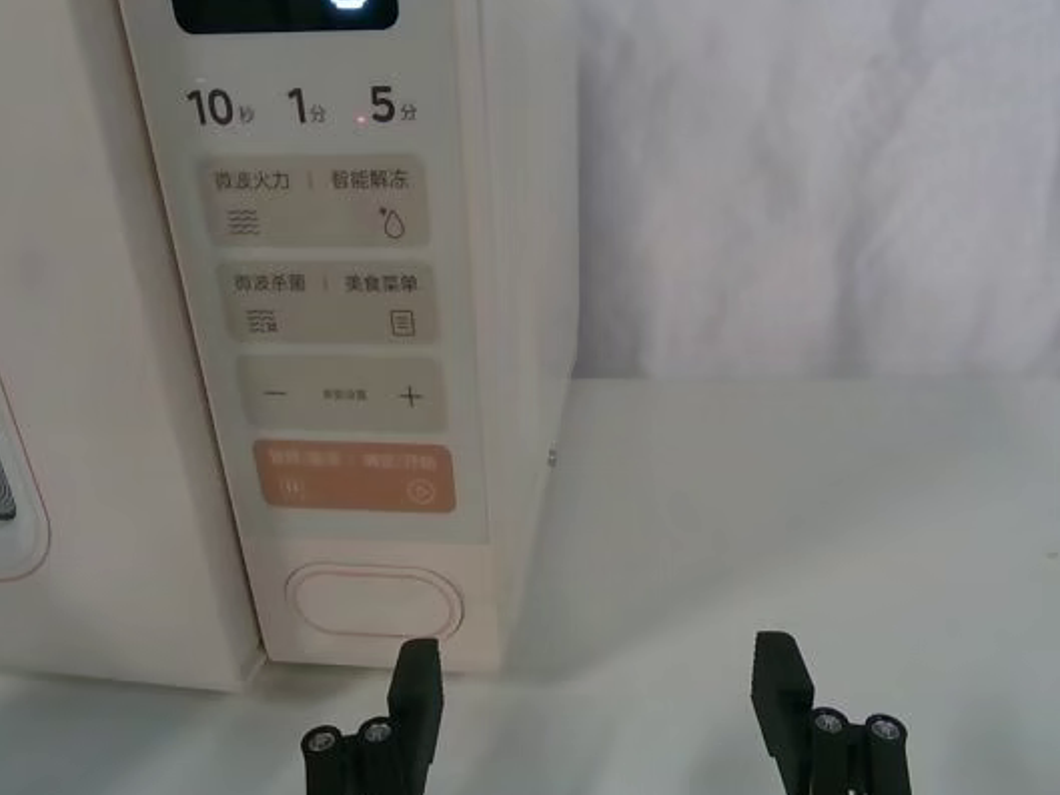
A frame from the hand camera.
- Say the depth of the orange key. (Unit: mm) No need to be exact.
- ~225 millimetres
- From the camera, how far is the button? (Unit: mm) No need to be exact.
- ~245 millimetres
